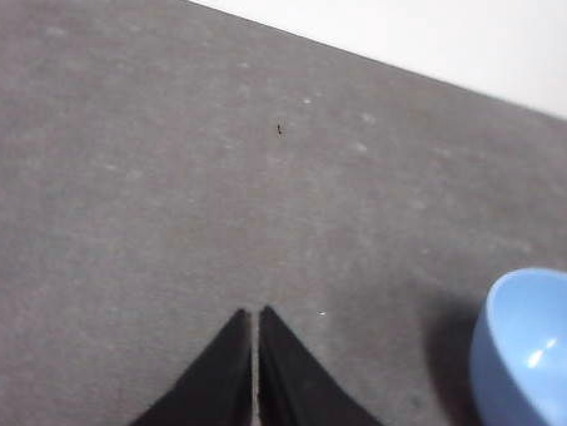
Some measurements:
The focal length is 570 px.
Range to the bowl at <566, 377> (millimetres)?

321 millimetres

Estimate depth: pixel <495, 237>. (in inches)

17.7 inches

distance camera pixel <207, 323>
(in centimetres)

27.9 centimetres

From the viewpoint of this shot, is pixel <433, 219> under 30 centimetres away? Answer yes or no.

no

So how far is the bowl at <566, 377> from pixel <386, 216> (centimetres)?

15.3 centimetres

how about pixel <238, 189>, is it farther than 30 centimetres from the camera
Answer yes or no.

yes

